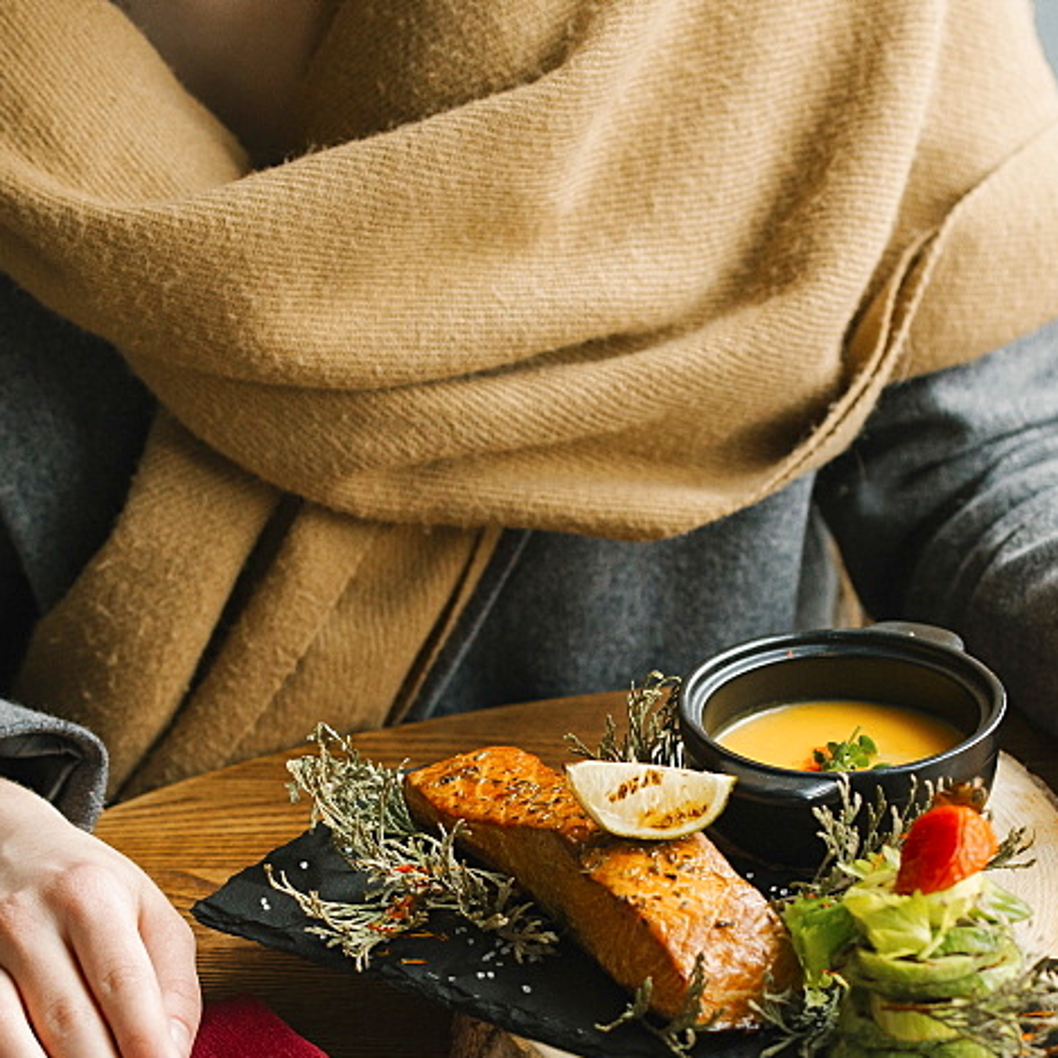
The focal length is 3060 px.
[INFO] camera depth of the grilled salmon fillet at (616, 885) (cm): 84.1
